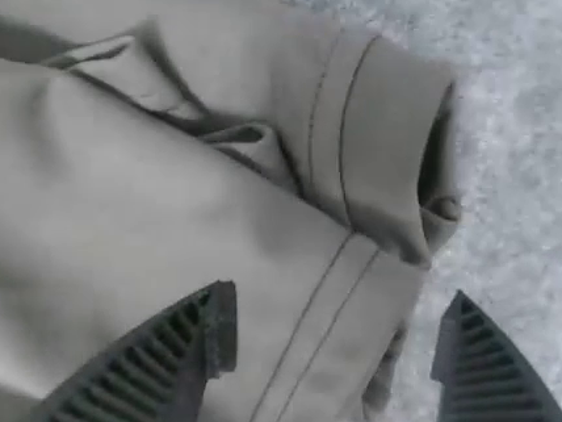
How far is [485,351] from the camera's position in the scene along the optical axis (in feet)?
0.331

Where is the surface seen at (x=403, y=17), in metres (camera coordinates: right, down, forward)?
(0.032, -0.051, 0.155)

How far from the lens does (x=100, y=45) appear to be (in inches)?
5.65

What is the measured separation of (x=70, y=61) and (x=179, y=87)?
0.027 metres

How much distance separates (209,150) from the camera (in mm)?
144

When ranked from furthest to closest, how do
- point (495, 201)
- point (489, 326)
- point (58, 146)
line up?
point (495, 201) > point (58, 146) > point (489, 326)

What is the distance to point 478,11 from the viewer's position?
0.155 m

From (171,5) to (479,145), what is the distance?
9.2 centimetres

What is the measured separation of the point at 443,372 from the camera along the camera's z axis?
101 millimetres

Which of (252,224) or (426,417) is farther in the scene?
(426,417)

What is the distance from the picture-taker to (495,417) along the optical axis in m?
0.087

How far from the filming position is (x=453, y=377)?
0.097 m

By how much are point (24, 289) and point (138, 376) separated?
8.1 cm

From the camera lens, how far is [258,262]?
148 mm

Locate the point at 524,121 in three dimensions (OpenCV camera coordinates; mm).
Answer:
(68, -25, 165)

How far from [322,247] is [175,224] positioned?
38mm

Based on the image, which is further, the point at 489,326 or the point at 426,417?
the point at 426,417

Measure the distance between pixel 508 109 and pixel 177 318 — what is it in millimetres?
109

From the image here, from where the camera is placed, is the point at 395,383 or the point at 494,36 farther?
the point at 395,383

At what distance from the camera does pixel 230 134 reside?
0.482 ft

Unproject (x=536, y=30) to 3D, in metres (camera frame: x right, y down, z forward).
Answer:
(0.067, -0.047, 0.156)

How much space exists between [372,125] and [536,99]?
49mm

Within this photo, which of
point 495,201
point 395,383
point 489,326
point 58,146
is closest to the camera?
point 489,326
